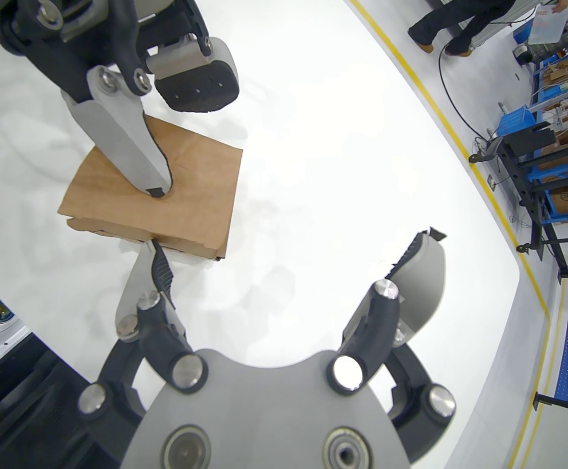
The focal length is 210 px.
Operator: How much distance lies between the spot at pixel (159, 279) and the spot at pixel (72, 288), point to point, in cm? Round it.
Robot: 14
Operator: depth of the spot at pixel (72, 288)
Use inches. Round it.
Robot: 7
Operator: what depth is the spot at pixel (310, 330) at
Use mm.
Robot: 247
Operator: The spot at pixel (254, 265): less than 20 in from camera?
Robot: yes
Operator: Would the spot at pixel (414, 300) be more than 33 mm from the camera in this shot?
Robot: yes
